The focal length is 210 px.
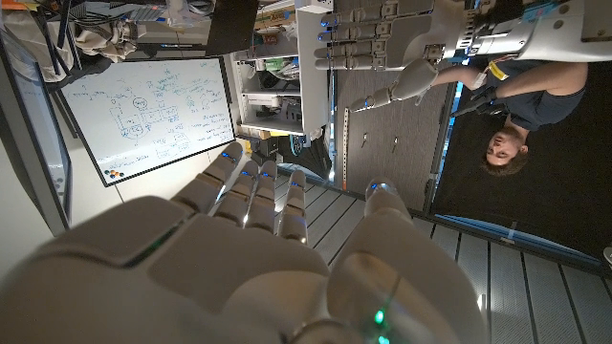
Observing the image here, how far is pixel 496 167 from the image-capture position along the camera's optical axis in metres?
1.483

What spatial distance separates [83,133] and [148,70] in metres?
0.602

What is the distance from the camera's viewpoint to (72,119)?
138.8cm

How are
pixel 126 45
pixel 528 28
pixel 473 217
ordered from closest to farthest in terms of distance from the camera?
1. pixel 528 28
2. pixel 126 45
3. pixel 473 217

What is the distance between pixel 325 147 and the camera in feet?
7.732

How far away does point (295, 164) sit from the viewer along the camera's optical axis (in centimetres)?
284.3

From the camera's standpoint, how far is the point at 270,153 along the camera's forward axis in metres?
2.570

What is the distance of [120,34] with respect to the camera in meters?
1.028

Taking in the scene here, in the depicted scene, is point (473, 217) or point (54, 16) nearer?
point (54, 16)

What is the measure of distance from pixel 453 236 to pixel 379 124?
108.6cm

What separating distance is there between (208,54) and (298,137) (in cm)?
144.7

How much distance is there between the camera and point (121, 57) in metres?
1.070

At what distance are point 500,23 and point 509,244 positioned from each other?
2.154 meters

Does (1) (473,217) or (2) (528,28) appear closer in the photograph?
(2) (528,28)

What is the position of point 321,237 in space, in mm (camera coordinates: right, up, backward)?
(185, -518, -1967)

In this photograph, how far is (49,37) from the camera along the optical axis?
521 mm

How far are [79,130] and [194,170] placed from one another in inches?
39.09

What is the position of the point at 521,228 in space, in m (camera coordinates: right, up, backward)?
(1.657, -0.360, -1.598)

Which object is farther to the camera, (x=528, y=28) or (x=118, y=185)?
(x=118, y=185)

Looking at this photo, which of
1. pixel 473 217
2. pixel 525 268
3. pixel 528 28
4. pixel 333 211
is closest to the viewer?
pixel 528 28

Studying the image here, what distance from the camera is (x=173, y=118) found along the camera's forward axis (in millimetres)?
1819

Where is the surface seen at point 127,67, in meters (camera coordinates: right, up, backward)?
(-1.257, 0.733, -1.529)

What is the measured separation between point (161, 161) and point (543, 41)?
7.207 feet
